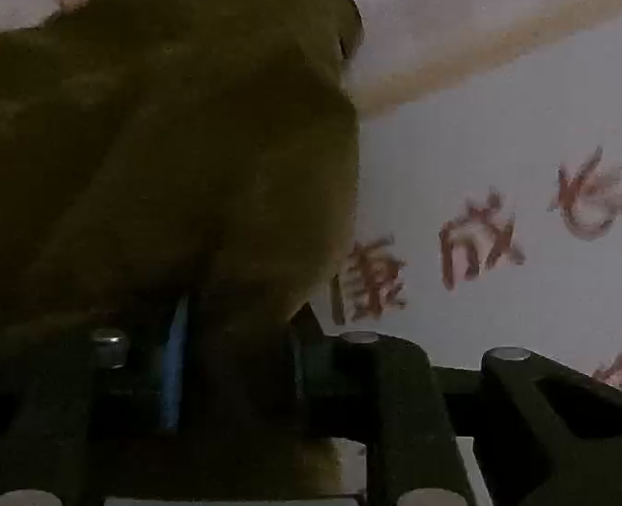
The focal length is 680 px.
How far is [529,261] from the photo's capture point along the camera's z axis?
0.202 meters

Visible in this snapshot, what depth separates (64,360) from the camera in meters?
0.086

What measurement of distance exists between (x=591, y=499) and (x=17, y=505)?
0.178 feet

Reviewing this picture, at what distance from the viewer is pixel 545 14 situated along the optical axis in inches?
9.25

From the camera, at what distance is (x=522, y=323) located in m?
0.195

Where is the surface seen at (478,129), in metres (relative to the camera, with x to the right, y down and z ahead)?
(0.058, -0.041, 0.229)

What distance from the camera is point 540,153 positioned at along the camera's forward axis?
21.5 cm

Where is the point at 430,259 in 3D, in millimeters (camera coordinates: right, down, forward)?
(38, 3, 217)

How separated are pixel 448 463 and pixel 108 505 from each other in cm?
3.4

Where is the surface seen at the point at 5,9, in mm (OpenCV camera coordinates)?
(-213, -167, 423)

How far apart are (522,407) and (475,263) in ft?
0.437

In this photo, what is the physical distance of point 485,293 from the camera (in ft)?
0.671

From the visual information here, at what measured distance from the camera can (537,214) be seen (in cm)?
20.7

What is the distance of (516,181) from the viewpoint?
215mm

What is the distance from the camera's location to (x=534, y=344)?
0.191m
